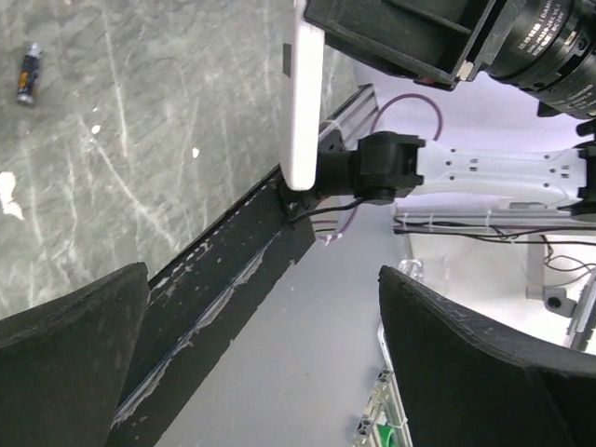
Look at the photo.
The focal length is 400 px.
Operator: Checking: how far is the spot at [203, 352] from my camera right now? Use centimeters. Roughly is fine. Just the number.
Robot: 40
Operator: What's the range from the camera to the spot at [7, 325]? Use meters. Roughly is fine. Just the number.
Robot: 0.08
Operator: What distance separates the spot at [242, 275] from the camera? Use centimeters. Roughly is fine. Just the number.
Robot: 45
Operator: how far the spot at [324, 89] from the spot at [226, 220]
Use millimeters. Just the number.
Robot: 301
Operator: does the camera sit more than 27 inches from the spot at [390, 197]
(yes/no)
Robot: no
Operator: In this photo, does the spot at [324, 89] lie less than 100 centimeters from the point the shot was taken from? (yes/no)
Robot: yes
